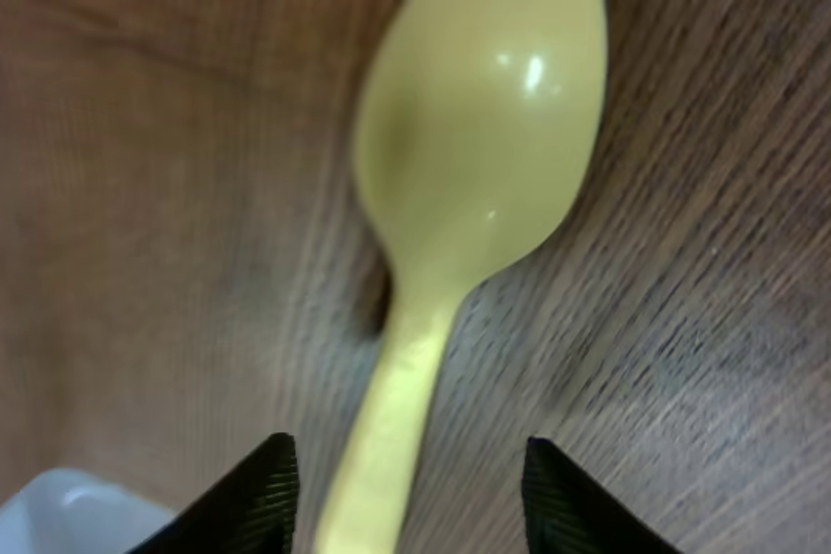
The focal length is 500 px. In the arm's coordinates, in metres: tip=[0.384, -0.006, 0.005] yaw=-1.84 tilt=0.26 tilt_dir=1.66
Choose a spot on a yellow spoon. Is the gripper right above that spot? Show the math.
Yellow spoon: pixel (480, 106)
Spot straight below the gripper: (429, 392)
Offset right in the picture ~ 0.008 m
Offset up in the picture ~ 0.062 m
Picture right, in the arm's axes = (cos(yaw), sin(yaw)) = (cos(-1.84), sin(-1.84)) = (-0.266, -0.964)
Picture up, in the arm's axes = (-sin(yaw), cos(yaw)) = (0.964, -0.266)
Move = offset right * picture right + offset up * picture up = 0.008 * (-0.266, -0.964) + 0.062 * (0.964, -0.266) = (0.058, -0.024) m
Goal = tip + move = (0.384, -0.006) + (0.058, -0.024) = (0.442, -0.030) m
Length of the move = sqrt(0.058**2 + (-0.024)**2) = 0.063 m
Lined up (within 0.02 m)? 0.063 >= 0.02, so no
